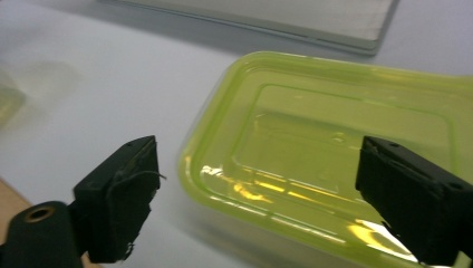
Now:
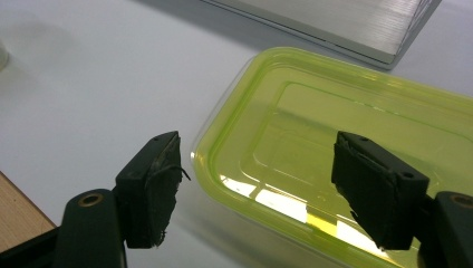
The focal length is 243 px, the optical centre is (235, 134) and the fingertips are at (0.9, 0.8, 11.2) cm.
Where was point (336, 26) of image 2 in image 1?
[315, 20]
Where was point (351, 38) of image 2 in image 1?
[331, 30]
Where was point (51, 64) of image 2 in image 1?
[58, 96]
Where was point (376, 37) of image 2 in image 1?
[356, 25]
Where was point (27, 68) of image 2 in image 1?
[39, 104]
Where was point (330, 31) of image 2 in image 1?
[310, 27]
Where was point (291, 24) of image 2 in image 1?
[272, 25]
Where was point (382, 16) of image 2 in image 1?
[360, 3]
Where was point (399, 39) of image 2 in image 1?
[380, 24]
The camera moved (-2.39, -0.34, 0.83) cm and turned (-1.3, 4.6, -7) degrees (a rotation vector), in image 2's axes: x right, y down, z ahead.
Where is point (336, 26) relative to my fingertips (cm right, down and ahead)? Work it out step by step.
In image 1: (315, 20)
Lens distortion: small
Without the rotation = (315, 20) rotated by (1.3, -4.6, 7) degrees = (308, 25)
Parallax in x = 308 - 336 = -28 px
Pixels from centre = 308 - 235 = 73 px
Depth = (focal length * move right - pixels from centre * move ahead) / parallax = (243 * (-2.39) - 73 * 0.83) / (-28) = (-580.77 - 60.59) / (-28) = -641.36 / (-28) = 22.9 cm
Right of the camera = (x - centre x) * depth / focal length = (336 - 235) * 22.9 / 243 = 9.5 cm
Down from the camera = (y - centre y) * depth / focal length = (26 - 134) * 22.9 / 243 = -10.2 cm
From the fingertips = (right, down, depth) - fingertips = (9.5, -10.2, 22.9) - (0.9, 0.8, 11.2) = (8.6, -11.0, 11.7) cm
If I closed now, would that point be between the fingertips? no
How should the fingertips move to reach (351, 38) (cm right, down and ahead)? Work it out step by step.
In image 1: (331, 30)
Lens distortion: small
Without the rotation = (331, 30) rotated by (1.3, -4.6, 7) degrees = (322, 38)
Parallax in x = 322 - 351 = -29 px
Pixels from centre = 322 - 235 = 87 px
Depth = (focal length * move right - pixels from centre * move ahead) / parallax = (243 * (-2.39) - 87 * 0.83) / (-29) = (-580.77 - 72.21) / (-29) = -652.98 / (-29) = 22.5 cm
Right of the camera: about 10.9 cm
Down from the camera: about -9.0 cm
From the fingertips = (right, down, depth) - fingertips = (10.9, -9.0, 22.5) - (0.9, 0.8, 11.2) = (10.0, -9.8, 11.3) cm
If I closed now, would that point be between the fingertips? no
